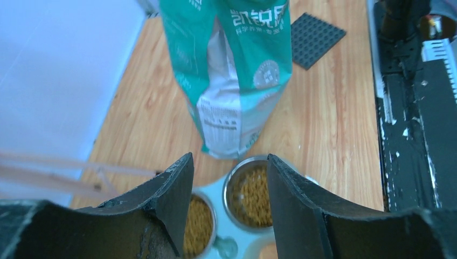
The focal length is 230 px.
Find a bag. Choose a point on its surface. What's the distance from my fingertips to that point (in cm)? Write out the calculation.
Where the fingertips would meet: pixel (230, 159), depth ≈ 14.9 cm
Bag: pixel (227, 35), depth ≈ 24.6 cm
Ahead = object depth - fingertip depth = 24.6 - 14.9 = 9.7 cm
Right of the fingertips ≈ -0.4 cm
Down from the fingertips ≈ -11.9 cm
Distance = sqrt(ahead^2 + right^2 + down^2) = sqrt(9.7^2 + (-0.4)^2 + (-11.9)^2) = 15.4 cm
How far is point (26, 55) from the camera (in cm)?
54.1
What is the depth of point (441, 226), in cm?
3.3
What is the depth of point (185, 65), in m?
0.32
